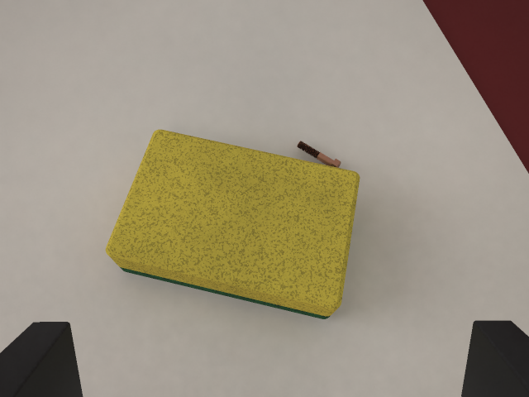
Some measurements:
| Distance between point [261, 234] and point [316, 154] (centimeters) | 6 |
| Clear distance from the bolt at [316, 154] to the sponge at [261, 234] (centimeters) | 1 |
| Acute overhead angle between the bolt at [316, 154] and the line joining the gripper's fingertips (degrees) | 35 |
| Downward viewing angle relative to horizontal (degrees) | 65 |
